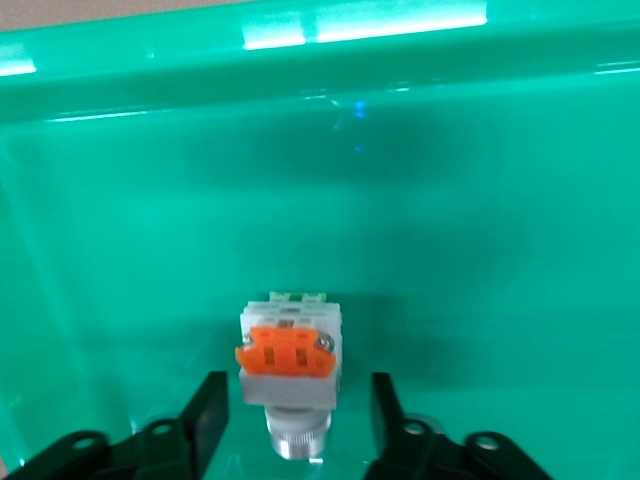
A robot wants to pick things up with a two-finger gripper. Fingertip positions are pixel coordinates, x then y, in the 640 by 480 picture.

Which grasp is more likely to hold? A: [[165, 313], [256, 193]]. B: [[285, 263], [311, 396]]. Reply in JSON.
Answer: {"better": "B", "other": "misses"}

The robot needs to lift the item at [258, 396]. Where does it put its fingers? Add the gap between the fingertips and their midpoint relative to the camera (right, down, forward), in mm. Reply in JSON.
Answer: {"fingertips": [[225, 329], [370, 339]], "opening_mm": 60, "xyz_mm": [-11, 37, 159]}

